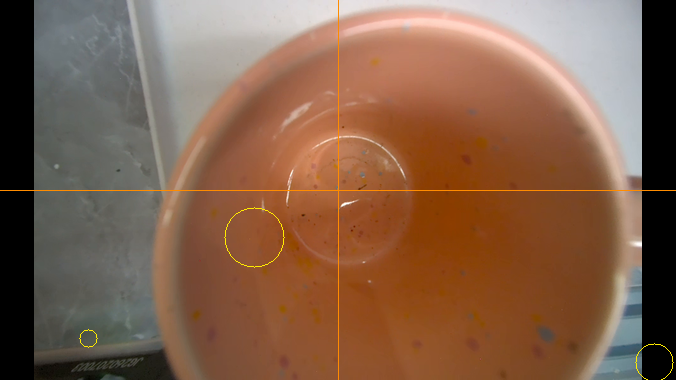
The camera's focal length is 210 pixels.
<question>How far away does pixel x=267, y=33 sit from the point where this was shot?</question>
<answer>Roughly 0.121 m from the viewpoint.</answer>
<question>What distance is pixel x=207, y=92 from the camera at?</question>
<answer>Somewhere near 0.124 m.</answer>
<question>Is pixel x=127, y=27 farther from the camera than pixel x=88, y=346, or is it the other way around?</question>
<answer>Pixel x=88, y=346 is farther.</answer>
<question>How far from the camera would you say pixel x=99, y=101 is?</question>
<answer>Around 0.126 m.</answer>
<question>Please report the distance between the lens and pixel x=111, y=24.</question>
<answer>Depth: 0.121 m.</answer>
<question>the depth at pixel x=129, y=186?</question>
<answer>Maybe 0.132 m.</answer>
